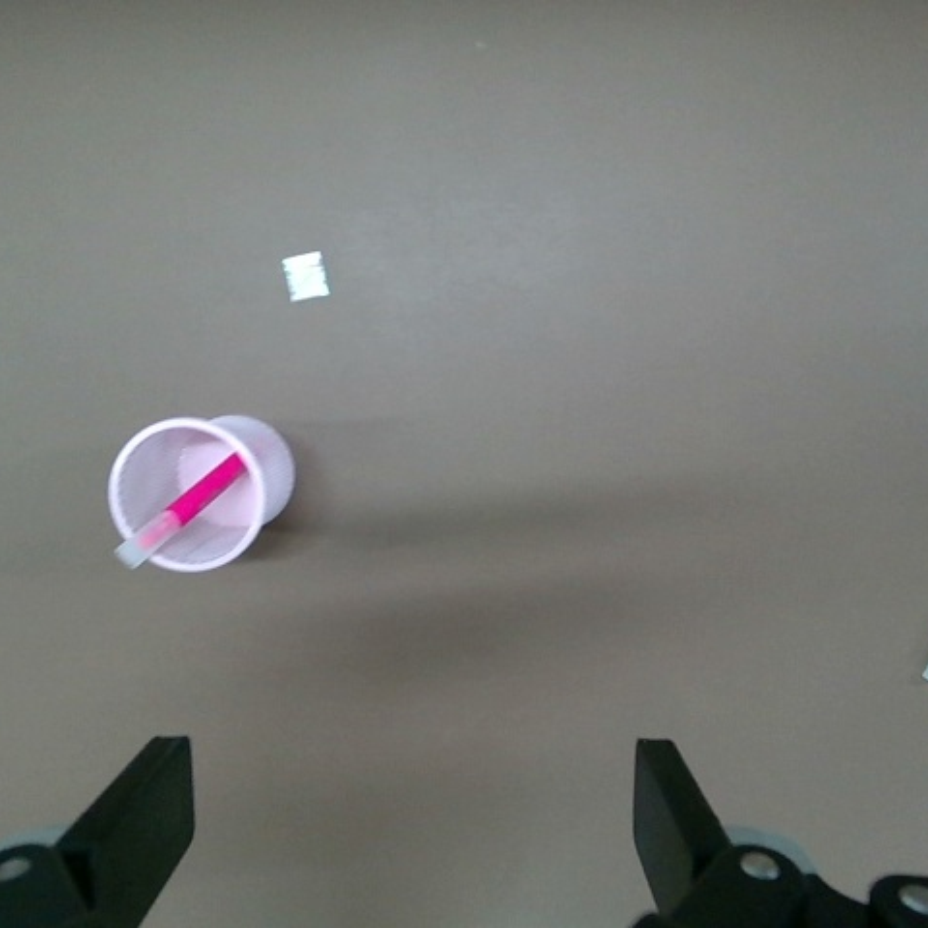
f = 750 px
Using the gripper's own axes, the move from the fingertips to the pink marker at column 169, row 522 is 6.4 inches left, 0.3 inches up and 10.8 inches forward.
